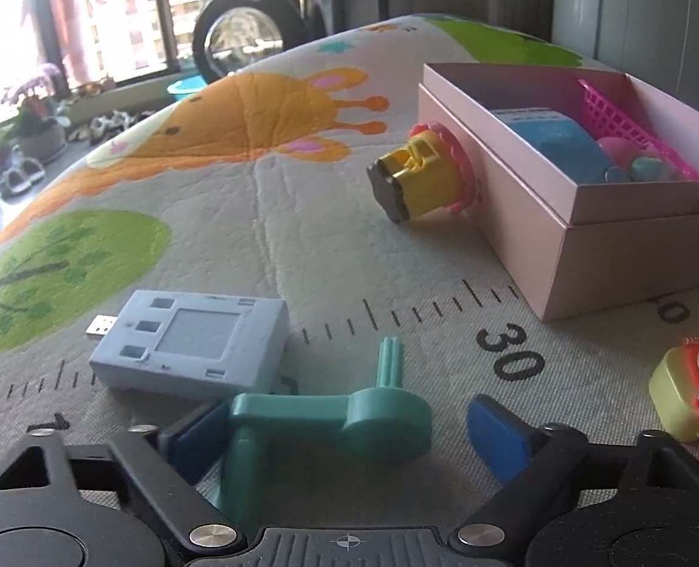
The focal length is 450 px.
[request] Locate a grey-blue gadget and estimate the distance from the camera (inches).
[reply] <191, 349>, 6.5 in
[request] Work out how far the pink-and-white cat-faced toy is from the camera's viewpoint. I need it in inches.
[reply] pink-and-white cat-faced toy not visible
[request] Pixel <347, 500> and pixel <653, 53>: how much farther off is the second one (inches)?
[reply] 14.5
[request] Report the depth value at pixel <297, 371>. I need it in inches.
[reply] 7.0
[request] Locate the cartoon mat and estimate the distance from the camera (inches).
[reply] <248, 234>, 10.1 in
[request] Does the teal plastic bracket at pixel <346, 422> fall at a range of less than 12 in from the camera?
[reply] yes
